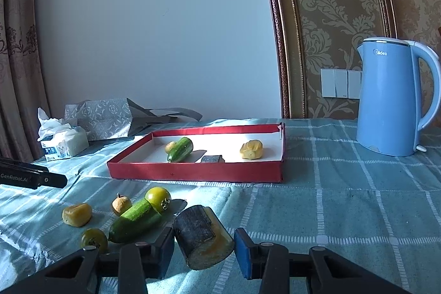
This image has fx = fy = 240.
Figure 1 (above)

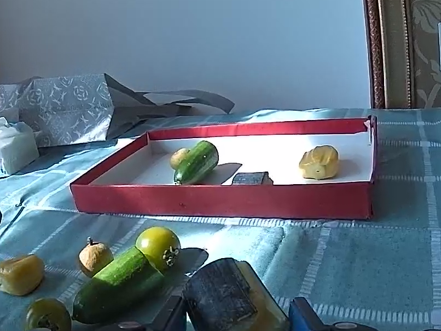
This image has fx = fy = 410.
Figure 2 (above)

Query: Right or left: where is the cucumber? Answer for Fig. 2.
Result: Left
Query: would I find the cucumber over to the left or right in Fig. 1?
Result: Left
